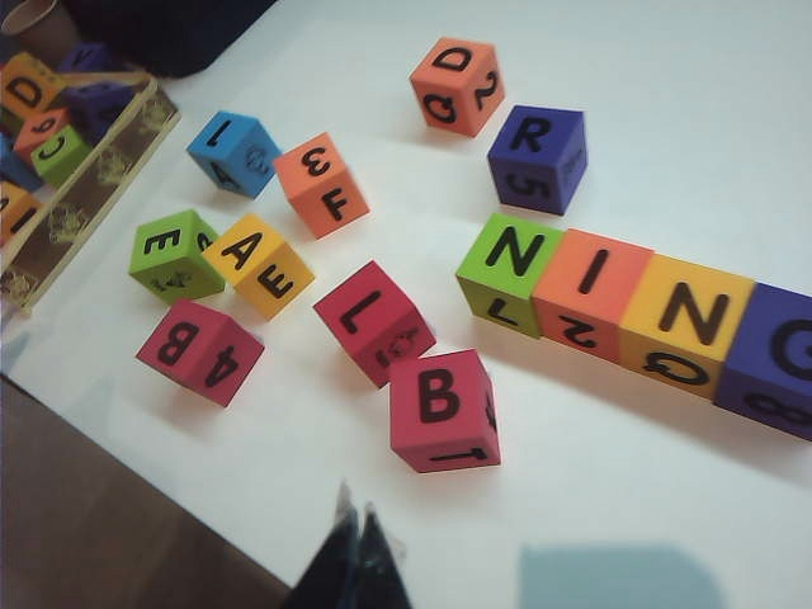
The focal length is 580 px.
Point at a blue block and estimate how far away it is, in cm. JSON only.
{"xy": [235, 151], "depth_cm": 49.1}
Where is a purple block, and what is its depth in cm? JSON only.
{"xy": [765, 383], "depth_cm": 26.8}
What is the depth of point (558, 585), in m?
0.294
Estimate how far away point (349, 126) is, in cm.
53.6
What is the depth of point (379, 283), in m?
0.365
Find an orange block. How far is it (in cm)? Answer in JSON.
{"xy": [458, 88], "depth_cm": 44.0}
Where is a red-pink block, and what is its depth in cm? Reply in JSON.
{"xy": [440, 393], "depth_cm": 31.2}
